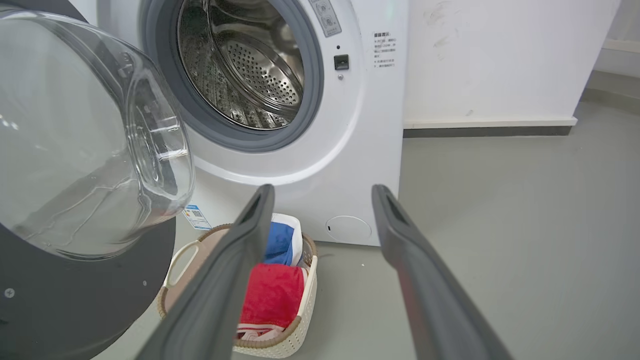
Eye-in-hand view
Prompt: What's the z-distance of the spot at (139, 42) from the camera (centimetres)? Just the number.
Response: 44

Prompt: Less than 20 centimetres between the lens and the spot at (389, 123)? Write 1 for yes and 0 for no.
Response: 0

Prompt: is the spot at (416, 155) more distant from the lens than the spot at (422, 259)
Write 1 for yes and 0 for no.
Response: 1

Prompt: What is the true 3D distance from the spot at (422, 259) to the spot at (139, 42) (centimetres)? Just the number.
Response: 57

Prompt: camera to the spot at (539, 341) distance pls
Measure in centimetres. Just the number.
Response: 45

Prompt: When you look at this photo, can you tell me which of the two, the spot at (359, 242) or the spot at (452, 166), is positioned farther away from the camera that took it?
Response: spot at (452, 166)

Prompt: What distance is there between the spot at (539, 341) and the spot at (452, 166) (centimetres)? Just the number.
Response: 57

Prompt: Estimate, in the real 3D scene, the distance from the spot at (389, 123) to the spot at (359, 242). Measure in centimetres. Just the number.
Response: 35

